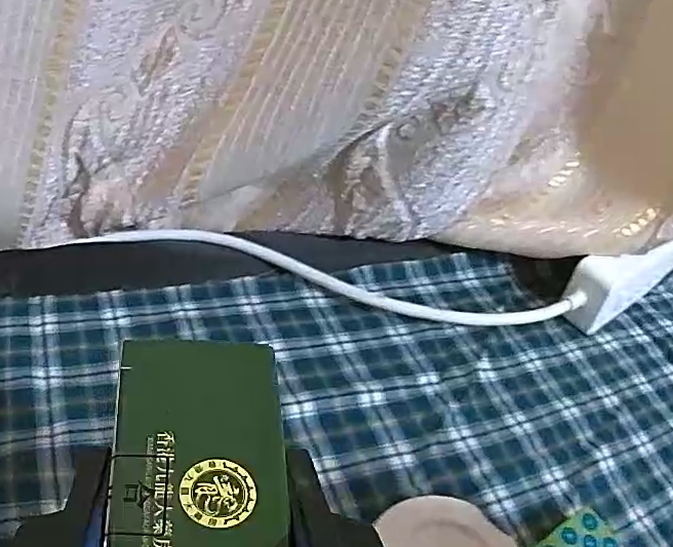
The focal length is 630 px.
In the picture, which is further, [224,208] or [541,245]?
[541,245]

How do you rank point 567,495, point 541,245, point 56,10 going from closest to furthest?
1. point 56,10
2. point 567,495
3. point 541,245

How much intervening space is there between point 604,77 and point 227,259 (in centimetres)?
30.3

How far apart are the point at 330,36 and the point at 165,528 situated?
254 mm

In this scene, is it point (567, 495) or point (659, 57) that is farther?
point (659, 57)

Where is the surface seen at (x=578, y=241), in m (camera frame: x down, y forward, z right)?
(-0.022, 0.398, 0.161)

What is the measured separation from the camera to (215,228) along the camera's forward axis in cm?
38.7

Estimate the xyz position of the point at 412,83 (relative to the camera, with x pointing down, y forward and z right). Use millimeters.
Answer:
(-91, 297, 40)

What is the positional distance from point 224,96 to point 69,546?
270 mm

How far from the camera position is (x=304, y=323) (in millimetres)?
349

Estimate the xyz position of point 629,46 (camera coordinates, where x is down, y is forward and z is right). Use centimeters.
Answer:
(-16.2, 40.6, 22.0)

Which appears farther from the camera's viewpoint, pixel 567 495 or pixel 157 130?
pixel 157 130

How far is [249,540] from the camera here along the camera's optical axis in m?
0.093

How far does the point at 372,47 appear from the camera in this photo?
286 millimetres

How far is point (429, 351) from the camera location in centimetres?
35.1

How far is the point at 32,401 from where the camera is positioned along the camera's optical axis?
0.847 feet

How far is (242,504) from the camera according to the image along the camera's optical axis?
0.097 m

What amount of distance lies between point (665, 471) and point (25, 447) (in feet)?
1.087

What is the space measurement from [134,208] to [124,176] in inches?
0.88

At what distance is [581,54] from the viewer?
0.419 m

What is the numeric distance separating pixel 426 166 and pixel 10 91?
222 mm

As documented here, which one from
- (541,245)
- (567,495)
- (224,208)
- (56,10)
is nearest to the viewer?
(56,10)

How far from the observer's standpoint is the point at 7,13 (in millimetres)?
251
